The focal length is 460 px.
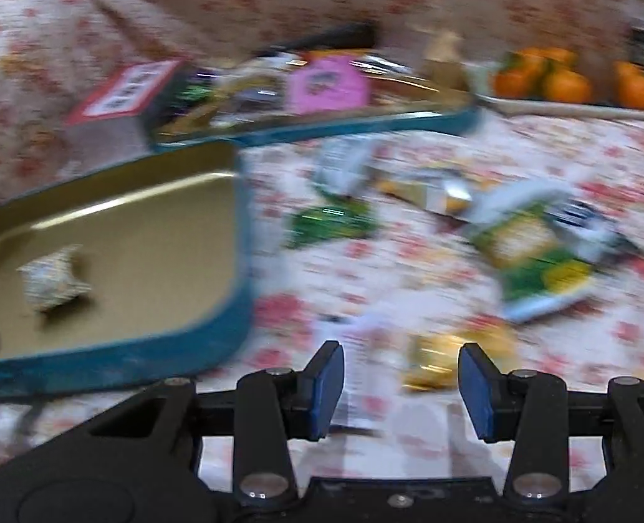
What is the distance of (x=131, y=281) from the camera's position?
29.8cm

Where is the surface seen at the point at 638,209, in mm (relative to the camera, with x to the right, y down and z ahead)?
(209, -33, 257)

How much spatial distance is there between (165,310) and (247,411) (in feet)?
0.669

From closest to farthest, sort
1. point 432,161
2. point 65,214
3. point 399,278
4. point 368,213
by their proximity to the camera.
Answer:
point 399,278 < point 368,213 < point 432,161 < point 65,214

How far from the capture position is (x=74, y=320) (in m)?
0.277

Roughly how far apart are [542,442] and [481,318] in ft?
0.536

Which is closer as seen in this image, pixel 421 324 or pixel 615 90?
pixel 421 324

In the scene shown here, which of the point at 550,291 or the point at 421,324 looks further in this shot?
the point at 421,324

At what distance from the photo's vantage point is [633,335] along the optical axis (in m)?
0.187

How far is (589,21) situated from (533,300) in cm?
39.9

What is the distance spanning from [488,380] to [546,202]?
0.186 m

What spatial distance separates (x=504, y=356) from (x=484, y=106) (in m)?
0.271

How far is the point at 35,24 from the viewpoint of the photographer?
1.281ft

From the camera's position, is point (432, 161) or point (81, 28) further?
point (81, 28)

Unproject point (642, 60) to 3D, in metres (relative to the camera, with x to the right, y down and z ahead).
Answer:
(0.331, -0.214, 0.371)

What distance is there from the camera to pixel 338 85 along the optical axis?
0.393 metres

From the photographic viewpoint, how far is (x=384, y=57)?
0.409 meters

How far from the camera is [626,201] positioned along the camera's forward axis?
0.266 meters

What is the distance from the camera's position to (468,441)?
173 mm

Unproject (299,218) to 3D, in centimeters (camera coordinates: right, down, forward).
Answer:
(-1.5, -2.8, 30.0)

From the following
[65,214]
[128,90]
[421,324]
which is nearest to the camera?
[421,324]

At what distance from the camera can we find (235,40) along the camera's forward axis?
0.534 metres

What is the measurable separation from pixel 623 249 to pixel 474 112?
197 millimetres
